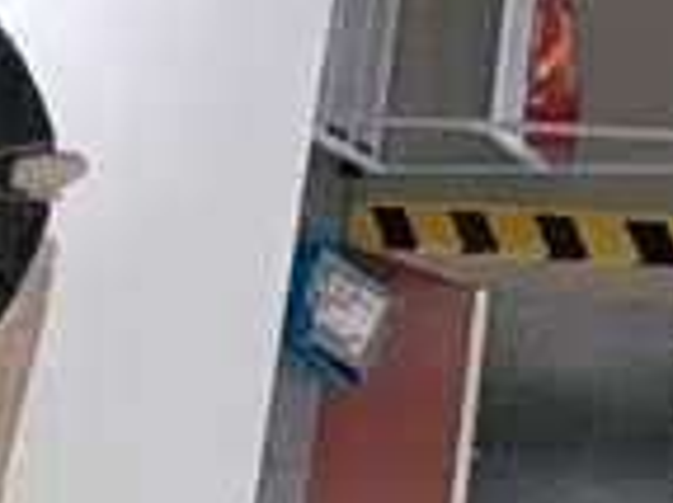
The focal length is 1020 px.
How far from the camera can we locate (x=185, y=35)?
1.636ft

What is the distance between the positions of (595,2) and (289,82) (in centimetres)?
167.1

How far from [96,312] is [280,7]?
8.10 inches

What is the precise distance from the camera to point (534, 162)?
194.6 cm

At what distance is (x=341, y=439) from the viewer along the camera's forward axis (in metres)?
2.351

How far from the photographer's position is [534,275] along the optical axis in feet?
8.165

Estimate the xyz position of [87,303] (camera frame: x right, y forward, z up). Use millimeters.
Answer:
(-109, 456, -22)

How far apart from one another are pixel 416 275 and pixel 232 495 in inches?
83.63

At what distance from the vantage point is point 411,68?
89.58 inches

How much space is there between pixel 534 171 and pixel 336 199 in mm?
457

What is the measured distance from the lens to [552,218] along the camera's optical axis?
2.050 metres

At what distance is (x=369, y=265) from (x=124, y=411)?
76.13 inches

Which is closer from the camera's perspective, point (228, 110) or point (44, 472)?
point (44, 472)

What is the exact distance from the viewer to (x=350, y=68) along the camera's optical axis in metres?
2.140

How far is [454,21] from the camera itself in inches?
88.18

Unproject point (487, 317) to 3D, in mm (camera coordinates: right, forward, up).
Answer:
(463, 3124, -196)

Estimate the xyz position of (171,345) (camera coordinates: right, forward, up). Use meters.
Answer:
(-0.080, 0.507, -0.045)

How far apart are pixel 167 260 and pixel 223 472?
125 mm

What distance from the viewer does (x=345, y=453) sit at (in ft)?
7.778
